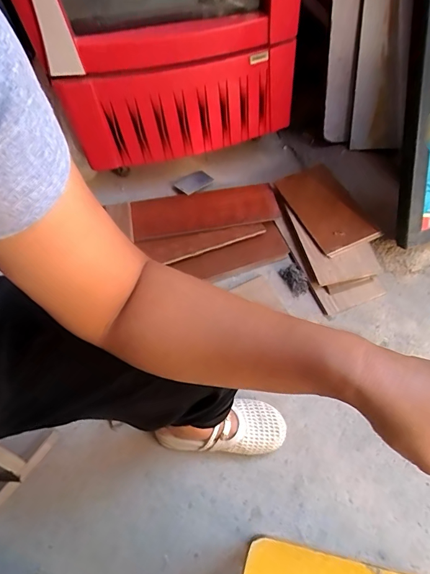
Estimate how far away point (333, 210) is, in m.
1.042
